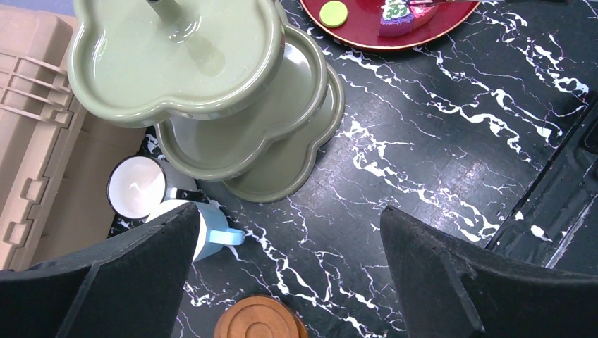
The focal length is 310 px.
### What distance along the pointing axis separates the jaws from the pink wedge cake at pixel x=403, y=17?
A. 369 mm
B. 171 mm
A.

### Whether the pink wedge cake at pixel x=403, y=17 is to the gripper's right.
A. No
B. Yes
B.

